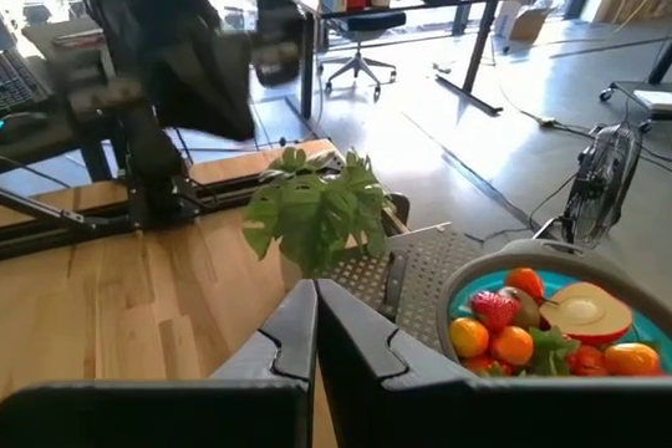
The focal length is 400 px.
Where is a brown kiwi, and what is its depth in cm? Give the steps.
Position in the image: (527, 319)
Edge pixels: (513, 287), (530, 326)
Apparent span = sqrt((530 - 513)**2 + (326 - 287)**2) = 43 px
Physical span ~ 3.4 cm
Depth = focal length * physical span / apparent span = 400 * 3.4 / 43 = 31.6 cm
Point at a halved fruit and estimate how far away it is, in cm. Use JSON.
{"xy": [592, 317], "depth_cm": 32.0}
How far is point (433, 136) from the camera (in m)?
2.73
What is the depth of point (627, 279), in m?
0.35
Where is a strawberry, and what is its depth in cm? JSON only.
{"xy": [493, 306], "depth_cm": 32.3}
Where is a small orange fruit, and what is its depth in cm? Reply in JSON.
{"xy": [631, 360], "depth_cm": 28.7}
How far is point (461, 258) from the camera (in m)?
0.49
